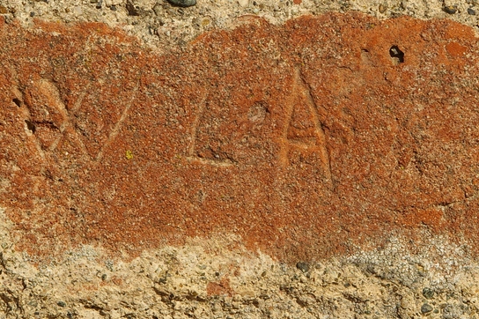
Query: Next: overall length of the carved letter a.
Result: The overall length of the carved letter a works out to 0.047 m.
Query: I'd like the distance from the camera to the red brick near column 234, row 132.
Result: In camera coordinates, the red brick near column 234, row 132 has a depth of 0.385 m.
